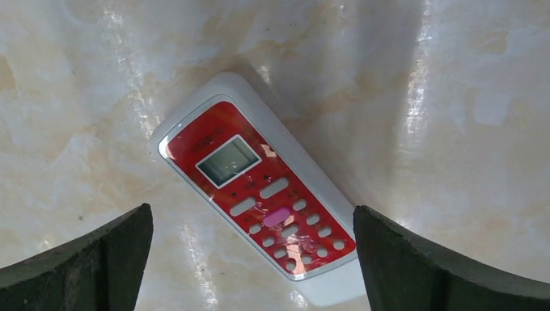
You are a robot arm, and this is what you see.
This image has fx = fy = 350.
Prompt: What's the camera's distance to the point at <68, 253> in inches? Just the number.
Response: 3

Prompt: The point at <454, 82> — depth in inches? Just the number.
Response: 5

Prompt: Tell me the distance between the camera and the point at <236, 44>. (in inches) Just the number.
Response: 6

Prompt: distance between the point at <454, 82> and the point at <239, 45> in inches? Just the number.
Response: 3

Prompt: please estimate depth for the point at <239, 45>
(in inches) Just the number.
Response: 6

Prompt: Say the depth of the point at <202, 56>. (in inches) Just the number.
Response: 6

